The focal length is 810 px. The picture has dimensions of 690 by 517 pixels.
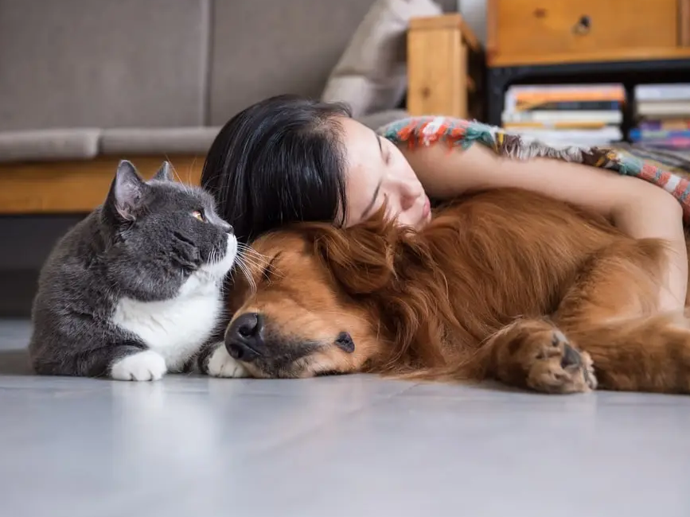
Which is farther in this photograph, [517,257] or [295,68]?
[295,68]

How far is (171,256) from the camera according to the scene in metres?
1.22

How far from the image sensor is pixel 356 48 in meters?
2.78

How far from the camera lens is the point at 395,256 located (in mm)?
1332

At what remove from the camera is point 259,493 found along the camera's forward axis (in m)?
0.58

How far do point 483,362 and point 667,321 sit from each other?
25cm

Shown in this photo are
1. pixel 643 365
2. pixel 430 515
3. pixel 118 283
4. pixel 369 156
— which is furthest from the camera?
pixel 369 156

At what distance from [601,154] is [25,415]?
1.09 metres

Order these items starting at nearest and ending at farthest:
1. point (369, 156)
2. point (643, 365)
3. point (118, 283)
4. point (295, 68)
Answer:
1. point (643, 365)
2. point (118, 283)
3. point (369, 156)
4. point (295, 68)

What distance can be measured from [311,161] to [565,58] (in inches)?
73.4

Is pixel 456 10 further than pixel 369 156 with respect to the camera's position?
Yes

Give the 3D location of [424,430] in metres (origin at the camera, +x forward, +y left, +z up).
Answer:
(0.78, -0.08, -0.17)

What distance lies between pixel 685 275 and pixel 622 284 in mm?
204

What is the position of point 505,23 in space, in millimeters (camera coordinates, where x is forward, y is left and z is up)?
(3038, -604, 883)

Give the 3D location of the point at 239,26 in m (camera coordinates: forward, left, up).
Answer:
(3.84, 0.50, 1.10)

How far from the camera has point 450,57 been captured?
2663mm

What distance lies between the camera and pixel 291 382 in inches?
44.7

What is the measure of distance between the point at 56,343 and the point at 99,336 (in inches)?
2.6

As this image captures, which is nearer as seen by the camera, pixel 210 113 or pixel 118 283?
pixel 118 283

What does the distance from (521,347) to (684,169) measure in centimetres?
98

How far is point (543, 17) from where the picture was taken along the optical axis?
3.00 metres

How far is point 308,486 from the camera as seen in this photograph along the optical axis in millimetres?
595

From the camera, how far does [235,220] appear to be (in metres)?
1.48
